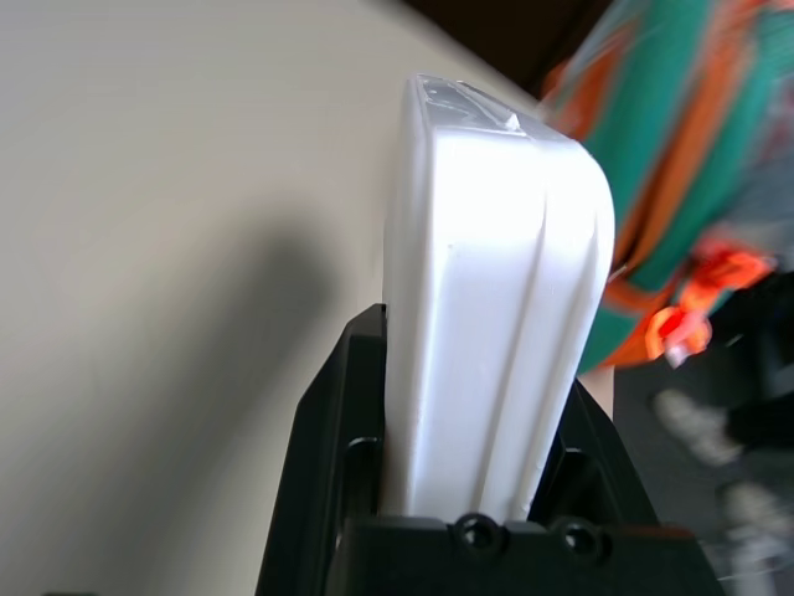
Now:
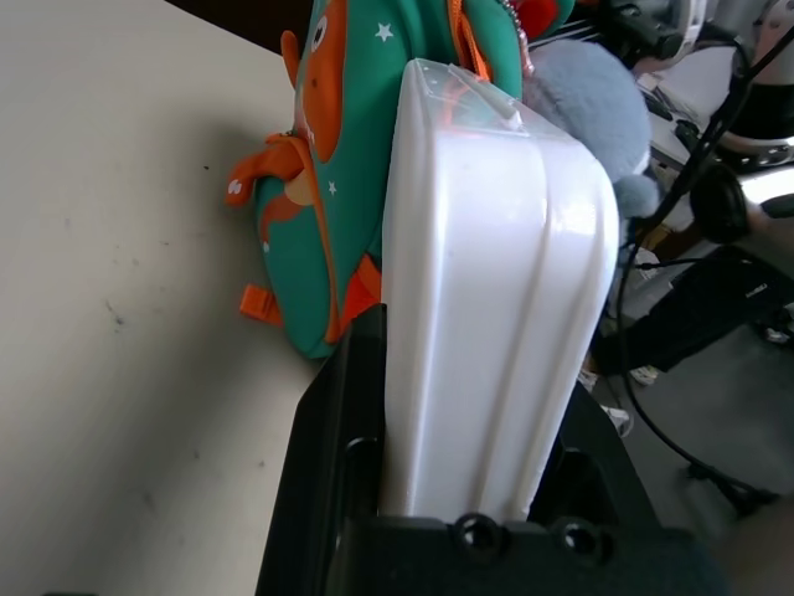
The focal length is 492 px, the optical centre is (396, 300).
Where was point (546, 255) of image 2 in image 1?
moved
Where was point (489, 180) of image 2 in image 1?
moved
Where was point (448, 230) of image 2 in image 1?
moved
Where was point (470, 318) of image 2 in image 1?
moved
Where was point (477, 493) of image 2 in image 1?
moved
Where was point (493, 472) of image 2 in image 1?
moved
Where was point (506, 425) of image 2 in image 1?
moved
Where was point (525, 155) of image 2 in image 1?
on the gripper
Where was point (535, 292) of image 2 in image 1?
moved
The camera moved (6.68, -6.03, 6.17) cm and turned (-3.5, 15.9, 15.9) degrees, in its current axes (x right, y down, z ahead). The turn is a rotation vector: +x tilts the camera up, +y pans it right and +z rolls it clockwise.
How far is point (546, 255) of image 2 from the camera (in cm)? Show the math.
Same point in image 1: it moved, so can't triangulate
Depth ≈ 6.9 cm
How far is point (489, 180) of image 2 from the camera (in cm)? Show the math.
Same point in image 1: it moved, so can't triangulate
Depth ≈ 6.9 cm
